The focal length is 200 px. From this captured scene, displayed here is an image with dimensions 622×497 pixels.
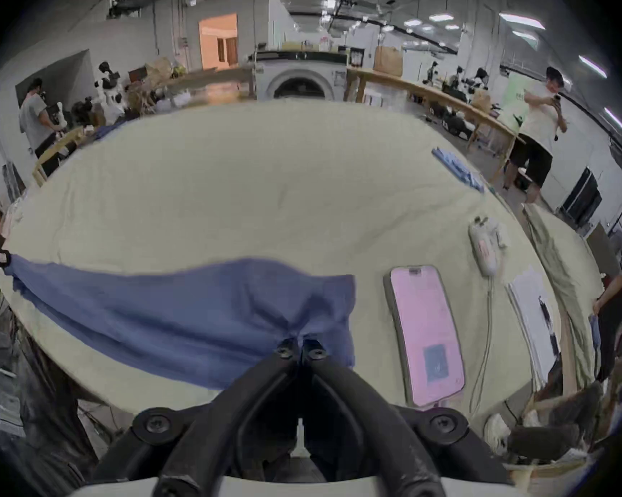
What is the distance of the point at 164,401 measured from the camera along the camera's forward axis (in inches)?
4.84

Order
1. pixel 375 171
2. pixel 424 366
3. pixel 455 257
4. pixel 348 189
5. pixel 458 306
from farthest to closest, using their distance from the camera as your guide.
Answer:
pixel 375 171
pixel 348 189
pixel 455 257
pixel 458 306
pixel 424 366

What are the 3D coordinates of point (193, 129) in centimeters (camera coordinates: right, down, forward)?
(-36.7, -38.2, 50.8)

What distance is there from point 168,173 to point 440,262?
0.52 meters

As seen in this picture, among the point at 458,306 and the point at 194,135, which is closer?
the point at 458,306

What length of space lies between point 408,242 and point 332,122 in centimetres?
49.6

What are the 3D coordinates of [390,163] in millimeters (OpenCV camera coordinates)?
(181, -191, 417)

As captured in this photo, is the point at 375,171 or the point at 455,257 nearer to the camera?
the point at 455,257

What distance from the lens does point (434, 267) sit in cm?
24.2

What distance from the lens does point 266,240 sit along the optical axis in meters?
0.25

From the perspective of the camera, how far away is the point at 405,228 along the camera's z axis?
0.945 feet

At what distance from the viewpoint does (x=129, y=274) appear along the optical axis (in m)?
0.19

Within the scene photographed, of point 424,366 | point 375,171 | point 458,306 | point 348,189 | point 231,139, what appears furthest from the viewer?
point 231,139

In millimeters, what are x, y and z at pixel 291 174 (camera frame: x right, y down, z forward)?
(-34, -132, 348)

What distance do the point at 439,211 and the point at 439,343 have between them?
0.25m

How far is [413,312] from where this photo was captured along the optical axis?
0.651 feet

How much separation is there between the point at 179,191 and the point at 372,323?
362 millimetres

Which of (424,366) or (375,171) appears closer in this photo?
(424,366)

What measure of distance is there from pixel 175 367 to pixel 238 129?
0.57 meters

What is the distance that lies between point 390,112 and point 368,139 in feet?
1.70

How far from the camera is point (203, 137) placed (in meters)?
0.46

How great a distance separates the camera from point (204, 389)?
0.460 ft

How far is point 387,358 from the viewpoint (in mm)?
174
